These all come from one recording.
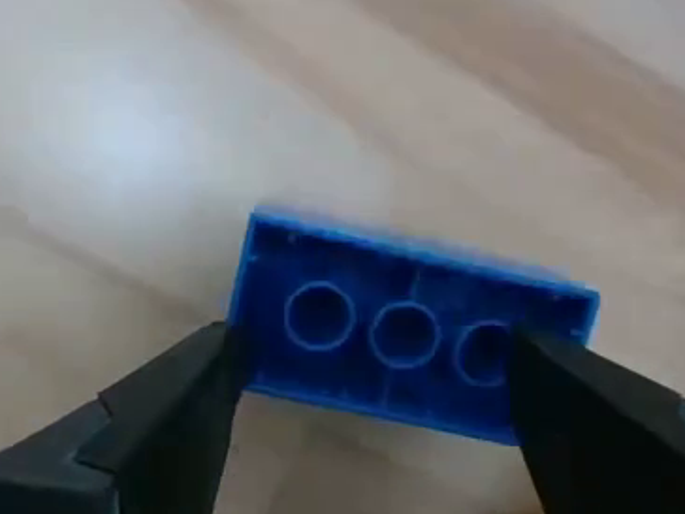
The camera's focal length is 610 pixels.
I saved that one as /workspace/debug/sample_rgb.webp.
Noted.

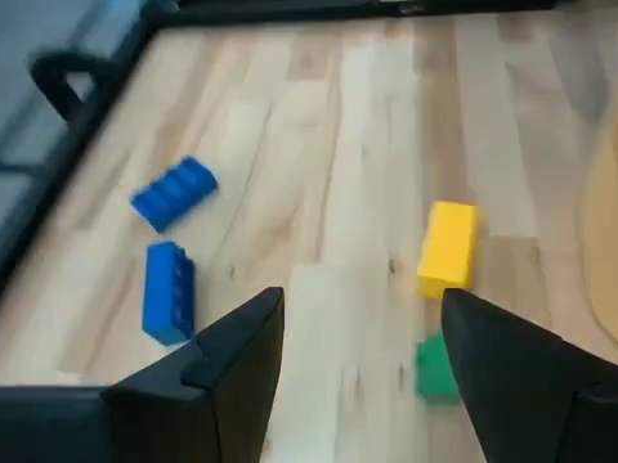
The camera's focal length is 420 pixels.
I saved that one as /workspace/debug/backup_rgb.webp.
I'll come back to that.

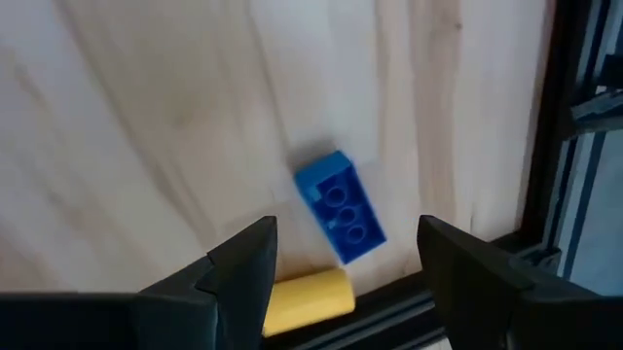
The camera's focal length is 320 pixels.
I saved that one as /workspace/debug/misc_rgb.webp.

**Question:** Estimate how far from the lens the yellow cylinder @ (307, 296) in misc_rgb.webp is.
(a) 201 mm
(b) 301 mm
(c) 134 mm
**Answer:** a

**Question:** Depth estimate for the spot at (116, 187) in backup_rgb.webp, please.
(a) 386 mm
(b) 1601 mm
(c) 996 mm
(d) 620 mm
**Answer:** a

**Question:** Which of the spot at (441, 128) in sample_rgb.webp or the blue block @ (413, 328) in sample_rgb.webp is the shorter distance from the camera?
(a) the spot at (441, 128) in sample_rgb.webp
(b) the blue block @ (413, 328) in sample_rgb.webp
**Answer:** b

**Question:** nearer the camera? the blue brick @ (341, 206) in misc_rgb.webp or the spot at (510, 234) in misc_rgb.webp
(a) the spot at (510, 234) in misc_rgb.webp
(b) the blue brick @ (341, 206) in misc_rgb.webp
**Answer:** b

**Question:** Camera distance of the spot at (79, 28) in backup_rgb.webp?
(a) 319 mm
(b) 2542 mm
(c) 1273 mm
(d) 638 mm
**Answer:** b

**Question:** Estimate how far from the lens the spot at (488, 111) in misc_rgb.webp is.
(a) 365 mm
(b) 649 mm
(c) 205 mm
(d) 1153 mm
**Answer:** c

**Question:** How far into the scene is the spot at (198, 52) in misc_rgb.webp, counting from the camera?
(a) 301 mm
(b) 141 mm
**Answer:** b

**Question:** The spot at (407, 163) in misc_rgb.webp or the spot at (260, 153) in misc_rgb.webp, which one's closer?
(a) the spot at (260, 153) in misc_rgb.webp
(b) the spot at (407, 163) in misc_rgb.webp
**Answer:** a

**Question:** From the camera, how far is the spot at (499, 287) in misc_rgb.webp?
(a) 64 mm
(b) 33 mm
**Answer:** a

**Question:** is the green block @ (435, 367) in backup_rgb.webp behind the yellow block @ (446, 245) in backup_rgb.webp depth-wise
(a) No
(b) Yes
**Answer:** a

